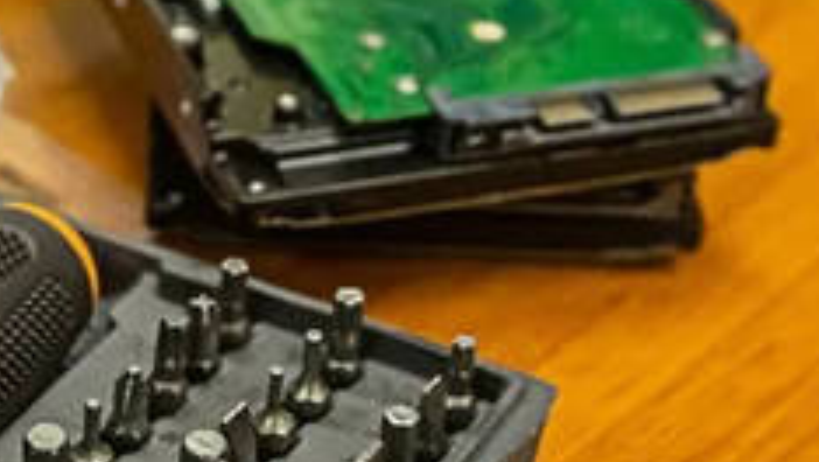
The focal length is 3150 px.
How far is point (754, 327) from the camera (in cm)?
63.1
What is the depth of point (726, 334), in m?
0.629
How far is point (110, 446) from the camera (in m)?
0.540
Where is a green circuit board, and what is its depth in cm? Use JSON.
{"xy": [477, 19], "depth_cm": 64.7}
